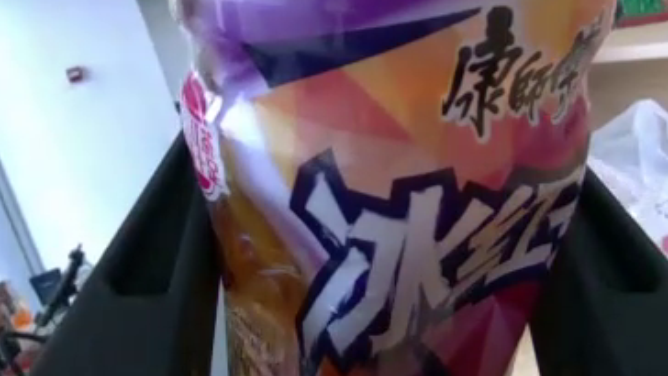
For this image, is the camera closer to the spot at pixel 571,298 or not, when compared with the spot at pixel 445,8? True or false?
False

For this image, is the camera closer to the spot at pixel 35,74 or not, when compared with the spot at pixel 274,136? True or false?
False

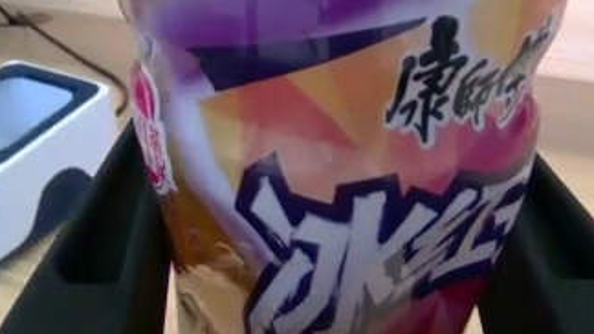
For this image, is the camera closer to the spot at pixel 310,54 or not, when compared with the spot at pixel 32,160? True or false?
True

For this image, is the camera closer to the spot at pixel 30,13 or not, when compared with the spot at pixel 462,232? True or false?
False

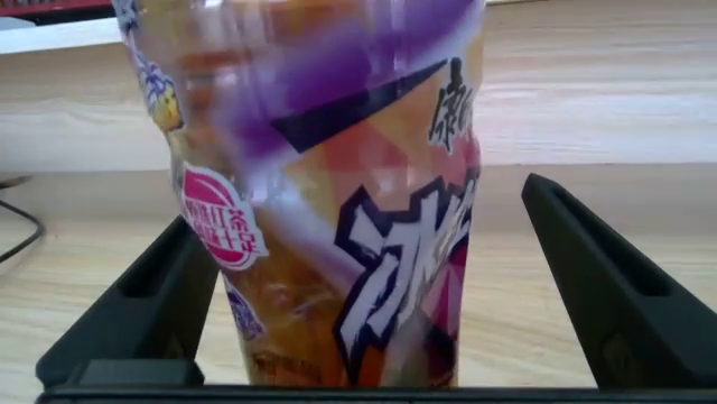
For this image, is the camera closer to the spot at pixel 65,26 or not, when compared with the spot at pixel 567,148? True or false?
True

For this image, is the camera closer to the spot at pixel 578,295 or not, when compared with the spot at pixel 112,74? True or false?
True

